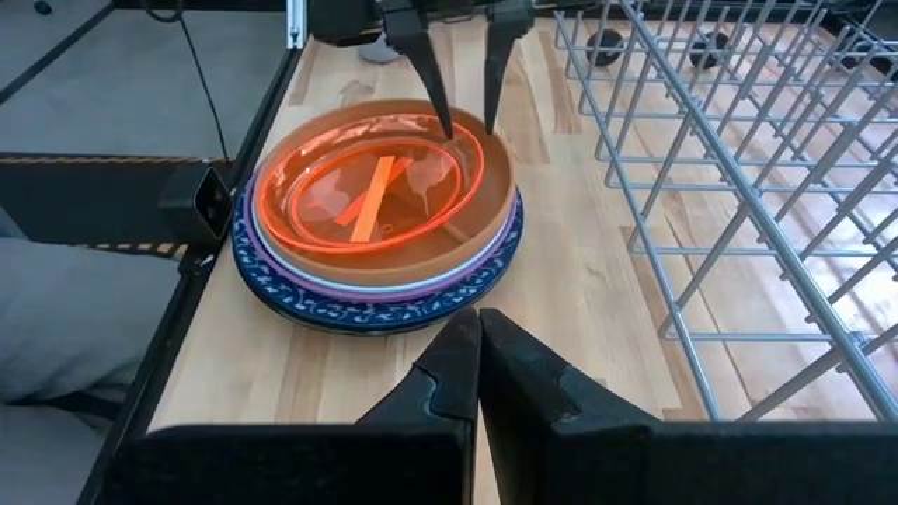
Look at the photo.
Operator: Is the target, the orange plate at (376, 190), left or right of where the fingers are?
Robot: left
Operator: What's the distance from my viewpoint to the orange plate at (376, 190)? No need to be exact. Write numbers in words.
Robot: three hundred thirty-one millimetres
